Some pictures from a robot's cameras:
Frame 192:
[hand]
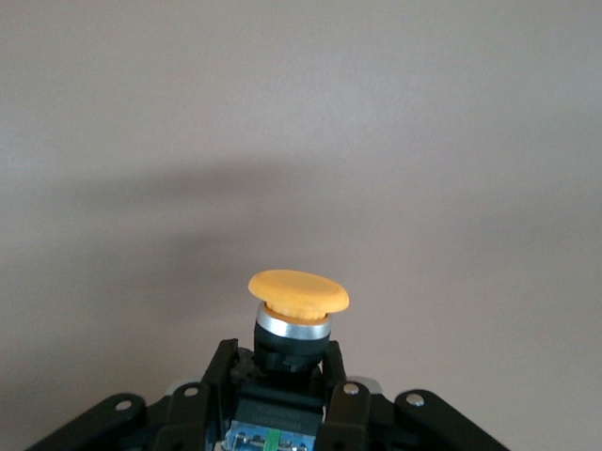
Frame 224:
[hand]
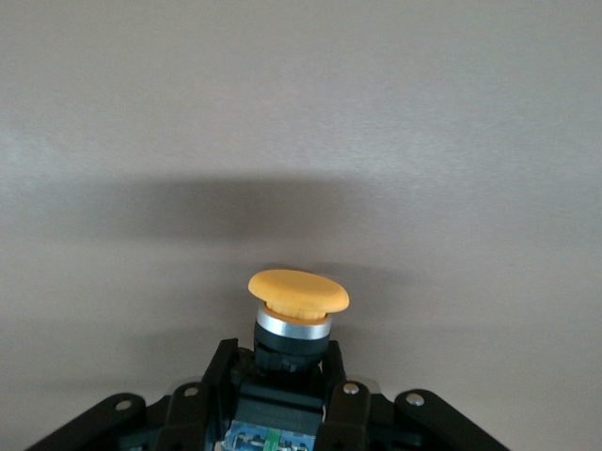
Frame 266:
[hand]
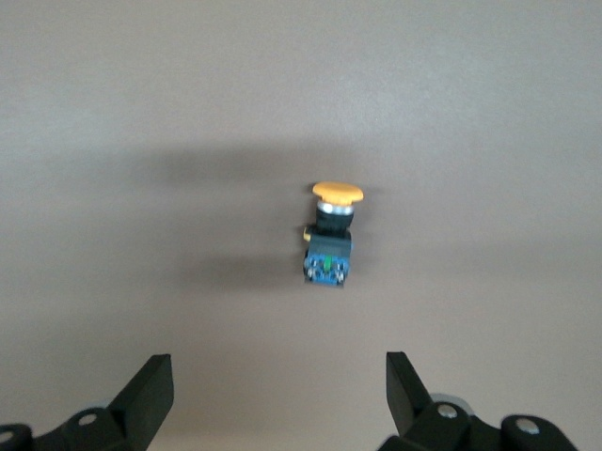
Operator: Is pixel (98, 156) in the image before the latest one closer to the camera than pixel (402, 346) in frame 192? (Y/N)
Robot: Y.
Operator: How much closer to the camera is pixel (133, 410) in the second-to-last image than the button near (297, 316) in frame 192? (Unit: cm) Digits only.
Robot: 2.3
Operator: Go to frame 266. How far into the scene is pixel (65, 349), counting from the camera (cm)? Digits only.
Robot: 34.9
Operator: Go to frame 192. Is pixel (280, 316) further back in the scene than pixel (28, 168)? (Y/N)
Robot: N.
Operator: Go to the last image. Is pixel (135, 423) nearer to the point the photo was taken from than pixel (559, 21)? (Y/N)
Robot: Y.
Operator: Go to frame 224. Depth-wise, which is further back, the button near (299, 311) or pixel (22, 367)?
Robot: pixel (22, 367)
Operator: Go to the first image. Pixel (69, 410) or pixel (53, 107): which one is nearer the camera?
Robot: pixel (53, 107)
